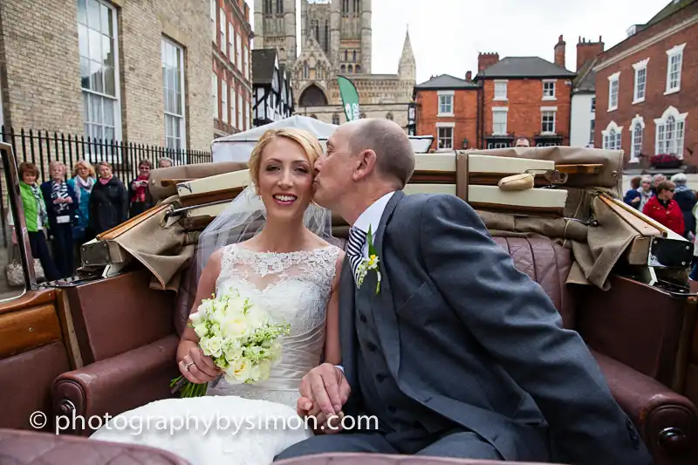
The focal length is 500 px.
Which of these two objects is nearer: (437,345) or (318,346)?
(437,345)

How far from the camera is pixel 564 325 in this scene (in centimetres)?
295

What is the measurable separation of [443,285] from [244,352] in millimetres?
823

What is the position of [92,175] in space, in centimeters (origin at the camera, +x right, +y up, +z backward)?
(-402, 89, -782)

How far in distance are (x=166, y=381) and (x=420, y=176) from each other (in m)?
1.97

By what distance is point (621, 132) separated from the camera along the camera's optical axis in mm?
25906

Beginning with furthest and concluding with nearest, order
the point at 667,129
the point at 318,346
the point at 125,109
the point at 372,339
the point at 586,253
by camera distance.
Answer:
the point at 667,129 > the point at 125,109 > the point at 586,253 > the point at 318,346 > the point at 372,339

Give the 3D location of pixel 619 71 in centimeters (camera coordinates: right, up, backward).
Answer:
(1377, 823, -2545)

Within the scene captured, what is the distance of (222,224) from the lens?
3.01 metres

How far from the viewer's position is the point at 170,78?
14867 millimetres

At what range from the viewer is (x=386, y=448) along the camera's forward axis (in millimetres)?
1806

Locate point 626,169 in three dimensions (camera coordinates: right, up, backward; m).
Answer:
(13.37, 3.02, -24.02)

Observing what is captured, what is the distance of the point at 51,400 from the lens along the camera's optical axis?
2242 mm

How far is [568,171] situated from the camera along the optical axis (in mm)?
3197

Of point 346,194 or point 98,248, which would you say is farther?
point 98,248

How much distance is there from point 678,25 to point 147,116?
20.8 m

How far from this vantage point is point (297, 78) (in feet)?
261

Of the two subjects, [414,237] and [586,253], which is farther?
[586,253]

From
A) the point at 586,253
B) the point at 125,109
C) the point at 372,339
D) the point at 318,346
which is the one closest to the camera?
the point at 372,339

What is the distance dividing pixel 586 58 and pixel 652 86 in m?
17.2

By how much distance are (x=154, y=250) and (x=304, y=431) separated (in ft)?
5.23

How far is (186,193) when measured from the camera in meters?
3.25

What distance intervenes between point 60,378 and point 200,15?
1675 centimetres
